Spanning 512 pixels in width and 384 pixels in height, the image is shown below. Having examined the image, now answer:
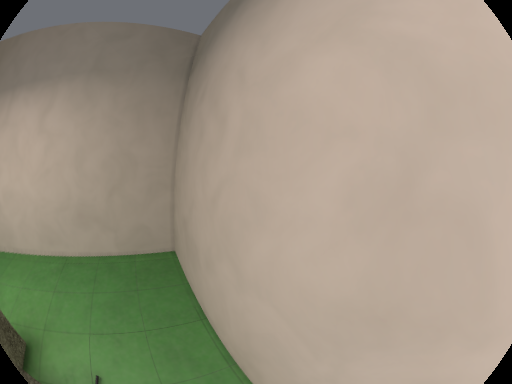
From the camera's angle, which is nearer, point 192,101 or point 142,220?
point 192,101

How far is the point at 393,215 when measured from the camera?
9.78 inches

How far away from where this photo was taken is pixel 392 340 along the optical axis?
0.650 feet

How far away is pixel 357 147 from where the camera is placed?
30.5cm

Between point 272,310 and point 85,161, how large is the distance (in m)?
1.922

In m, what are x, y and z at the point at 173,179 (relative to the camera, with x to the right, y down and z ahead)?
(-0.866, -0.131, 1.746)

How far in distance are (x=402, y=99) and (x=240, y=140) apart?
548mm

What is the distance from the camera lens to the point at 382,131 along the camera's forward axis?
0.259 m

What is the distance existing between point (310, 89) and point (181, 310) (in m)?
1.581

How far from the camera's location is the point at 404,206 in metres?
0.232

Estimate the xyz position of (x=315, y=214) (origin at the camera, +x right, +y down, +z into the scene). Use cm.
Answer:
(13.6, 5.1, 39.3)

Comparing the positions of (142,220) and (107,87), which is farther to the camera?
(142,220)

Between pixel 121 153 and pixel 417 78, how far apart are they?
1.979 meters

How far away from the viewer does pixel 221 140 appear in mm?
796

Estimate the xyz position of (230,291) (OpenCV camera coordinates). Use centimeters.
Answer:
(-12.0, 47.0, 75.2)

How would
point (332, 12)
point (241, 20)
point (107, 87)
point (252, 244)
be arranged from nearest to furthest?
point (332, 12), point (252, 244), point (241, 20), point (107, 87)

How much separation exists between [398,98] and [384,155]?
4.52 inches

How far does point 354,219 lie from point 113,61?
2169 millimetres

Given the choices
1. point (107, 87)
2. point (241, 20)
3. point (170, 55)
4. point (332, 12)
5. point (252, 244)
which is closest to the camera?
point (332, 12)

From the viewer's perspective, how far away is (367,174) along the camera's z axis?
0.955 feet

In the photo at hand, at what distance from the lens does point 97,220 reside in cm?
132.2

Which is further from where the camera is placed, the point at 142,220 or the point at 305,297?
the point at 142,220

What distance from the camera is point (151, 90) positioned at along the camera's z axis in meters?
1.354
